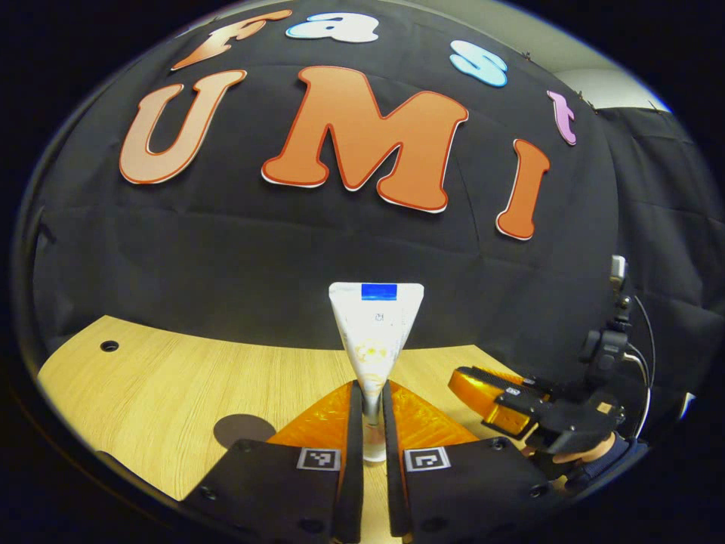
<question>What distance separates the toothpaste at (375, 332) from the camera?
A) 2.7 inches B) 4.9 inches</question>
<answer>B</answer>
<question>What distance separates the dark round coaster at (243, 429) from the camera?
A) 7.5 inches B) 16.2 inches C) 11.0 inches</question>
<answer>C</answer>
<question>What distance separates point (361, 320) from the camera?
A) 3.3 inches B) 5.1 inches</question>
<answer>B</answer>
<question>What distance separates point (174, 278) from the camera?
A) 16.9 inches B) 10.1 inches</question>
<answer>A</answer>
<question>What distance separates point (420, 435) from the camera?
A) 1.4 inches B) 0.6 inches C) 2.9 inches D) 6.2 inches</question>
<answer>C</answer>
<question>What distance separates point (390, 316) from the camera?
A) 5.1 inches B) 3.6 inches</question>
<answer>A</answer>
